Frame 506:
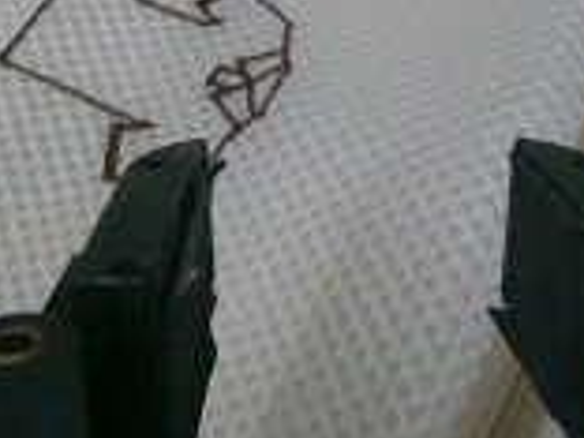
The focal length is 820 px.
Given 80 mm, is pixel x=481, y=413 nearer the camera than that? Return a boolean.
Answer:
false
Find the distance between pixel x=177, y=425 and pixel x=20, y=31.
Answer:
around 141 mm
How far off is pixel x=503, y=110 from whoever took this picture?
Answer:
around 176 mm
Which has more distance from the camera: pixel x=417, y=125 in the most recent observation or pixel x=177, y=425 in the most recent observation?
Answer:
pixel x=417, y=125 in the most recent observation
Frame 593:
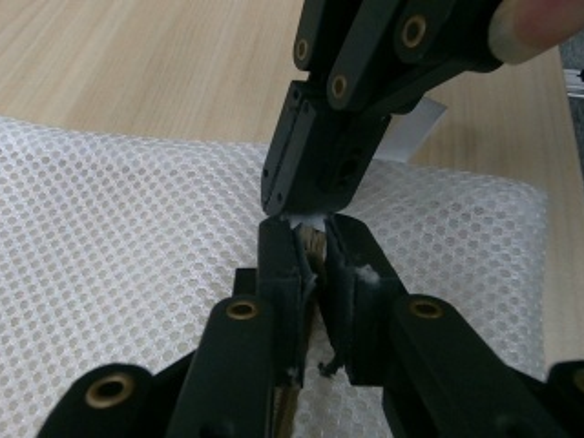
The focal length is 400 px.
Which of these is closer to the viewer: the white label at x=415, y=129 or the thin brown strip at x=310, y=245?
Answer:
the thin brown strip
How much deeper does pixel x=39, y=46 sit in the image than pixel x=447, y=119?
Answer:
around 24 mm
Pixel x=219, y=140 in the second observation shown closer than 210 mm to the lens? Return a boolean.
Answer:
true
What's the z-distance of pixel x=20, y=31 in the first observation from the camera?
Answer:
around 192 mm
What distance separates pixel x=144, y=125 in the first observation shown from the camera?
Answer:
around 178 mm
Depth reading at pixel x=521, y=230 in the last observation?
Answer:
around 117 mm
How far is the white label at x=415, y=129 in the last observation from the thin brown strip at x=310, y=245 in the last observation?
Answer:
around 64 mm
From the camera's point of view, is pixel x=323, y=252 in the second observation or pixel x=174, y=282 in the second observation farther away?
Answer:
pixel x=174, y=282 in the second observation
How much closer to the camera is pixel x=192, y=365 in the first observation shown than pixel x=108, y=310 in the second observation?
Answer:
30 mm
